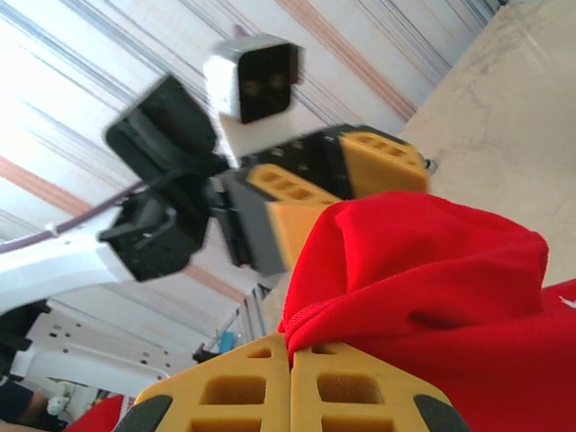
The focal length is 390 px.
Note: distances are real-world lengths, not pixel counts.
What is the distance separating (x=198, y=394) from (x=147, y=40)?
27.18 inches

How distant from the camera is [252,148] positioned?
0.24m

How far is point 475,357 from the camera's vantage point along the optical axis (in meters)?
0.09

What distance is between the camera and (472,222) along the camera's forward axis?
118mm

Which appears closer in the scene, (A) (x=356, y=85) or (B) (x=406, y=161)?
(B) (x=406, y=161)

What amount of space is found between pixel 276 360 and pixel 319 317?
0.039ft

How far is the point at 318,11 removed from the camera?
672 millimetres

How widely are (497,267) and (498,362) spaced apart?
23mm

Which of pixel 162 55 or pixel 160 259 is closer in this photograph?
pixel 160 259

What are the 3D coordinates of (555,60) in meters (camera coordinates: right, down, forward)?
(0.353, -0.205, 0.500)

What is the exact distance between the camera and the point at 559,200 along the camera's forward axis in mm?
392

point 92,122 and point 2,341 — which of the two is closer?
point 2,341

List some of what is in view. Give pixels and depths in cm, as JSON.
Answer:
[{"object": "t-shirt", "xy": [431, 302], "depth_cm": 8.8}]

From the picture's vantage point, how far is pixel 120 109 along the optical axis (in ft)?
2.19

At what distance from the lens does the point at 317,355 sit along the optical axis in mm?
79

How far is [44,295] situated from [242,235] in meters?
0.25

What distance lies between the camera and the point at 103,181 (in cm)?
70.8

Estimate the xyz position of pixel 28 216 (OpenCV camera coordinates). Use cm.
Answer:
(-47.6, 0.2, 70.8)
